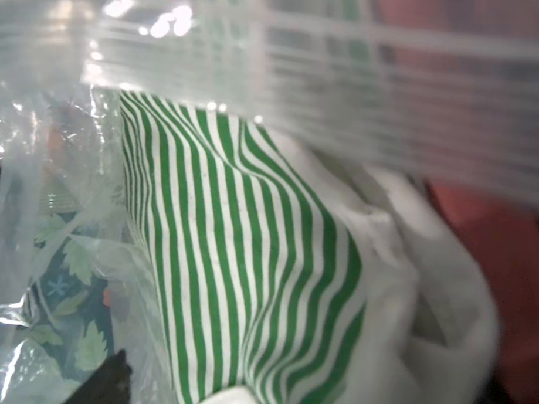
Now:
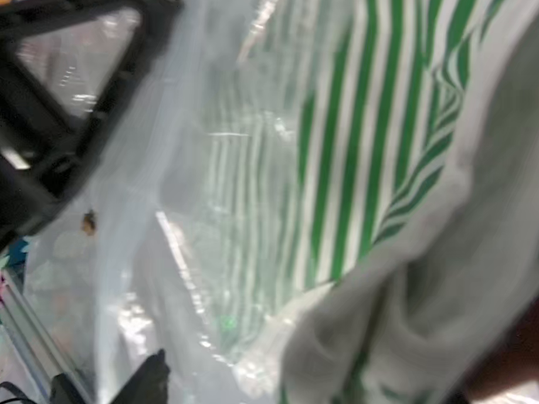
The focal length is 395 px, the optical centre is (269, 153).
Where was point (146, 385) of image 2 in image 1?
on the gripper
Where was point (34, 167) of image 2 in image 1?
out of view
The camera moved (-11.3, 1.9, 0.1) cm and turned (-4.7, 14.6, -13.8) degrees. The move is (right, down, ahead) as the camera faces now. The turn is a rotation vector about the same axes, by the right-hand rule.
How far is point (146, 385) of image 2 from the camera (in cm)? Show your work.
In image 1: it moves with the camera, so can't triangulate
Estimated depth ≈ 9.1 cm
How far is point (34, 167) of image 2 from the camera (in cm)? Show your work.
In image 1: out of view, so can't triangulate
Estimated depth ≈ 12.3 cm
